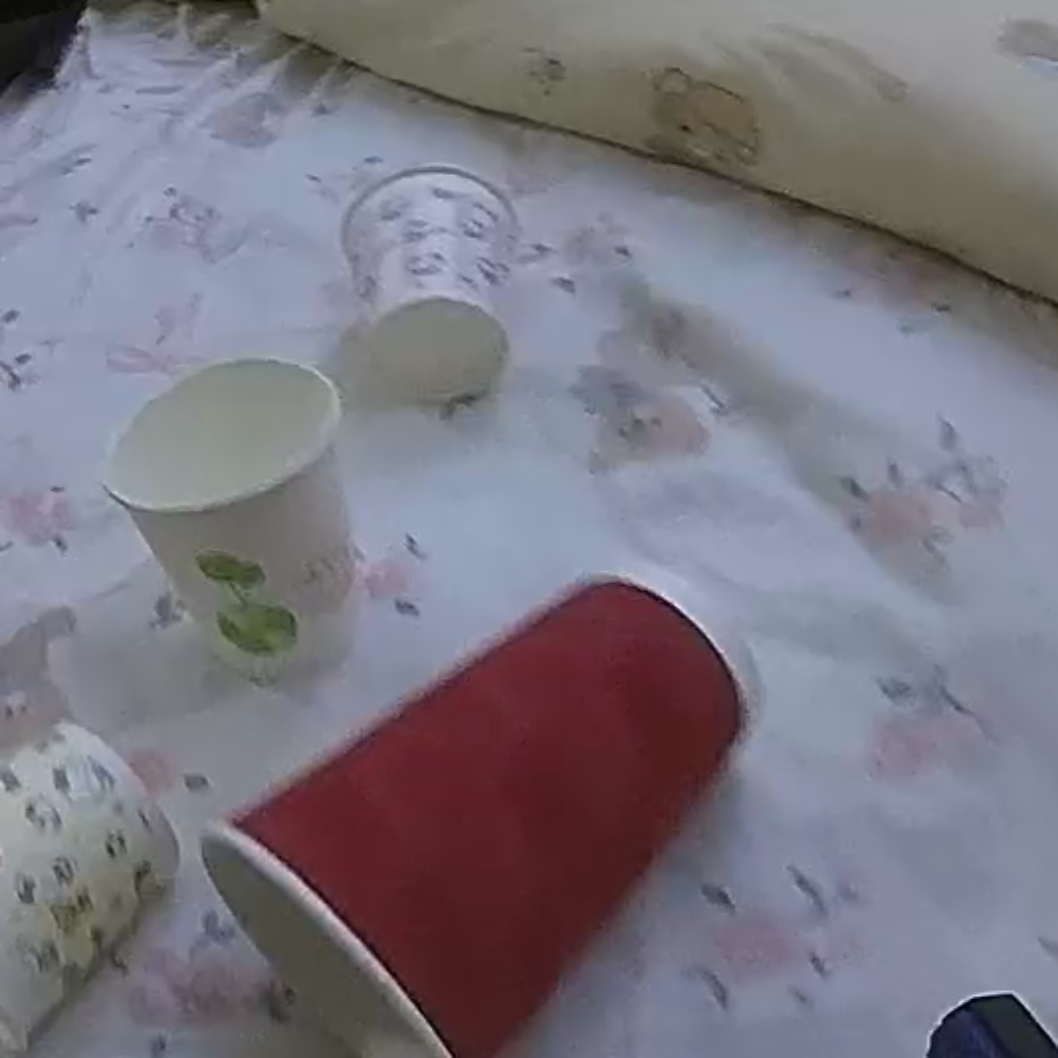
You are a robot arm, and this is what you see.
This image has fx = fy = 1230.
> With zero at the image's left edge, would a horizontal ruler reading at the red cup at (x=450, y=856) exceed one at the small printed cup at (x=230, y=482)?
yes
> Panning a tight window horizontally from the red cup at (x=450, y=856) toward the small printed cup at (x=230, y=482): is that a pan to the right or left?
left
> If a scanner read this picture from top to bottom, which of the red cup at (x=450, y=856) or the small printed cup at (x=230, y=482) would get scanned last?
the red cup
